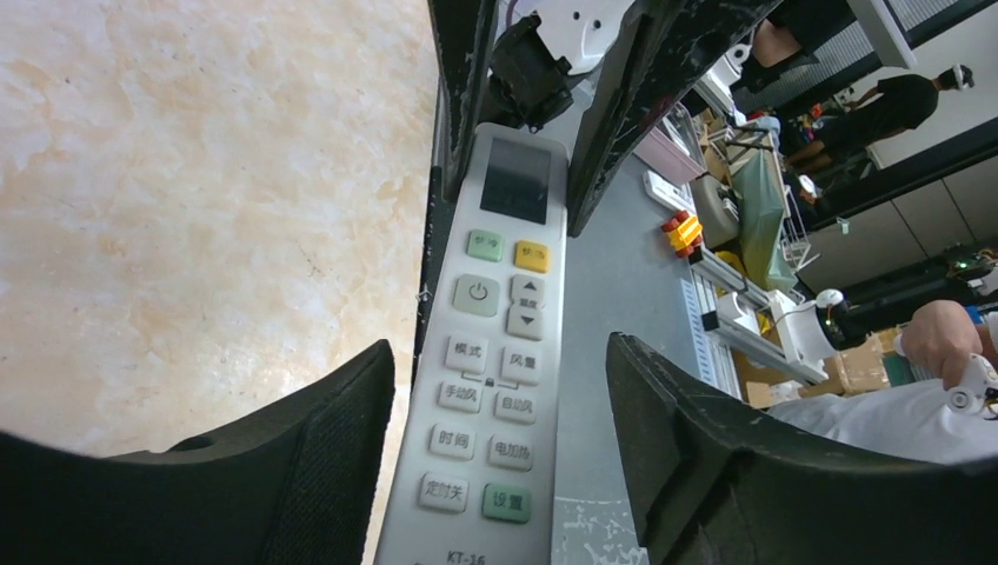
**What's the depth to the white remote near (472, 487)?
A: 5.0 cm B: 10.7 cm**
B: 10.7 cm

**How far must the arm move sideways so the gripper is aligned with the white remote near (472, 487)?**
0.7 cm to the left

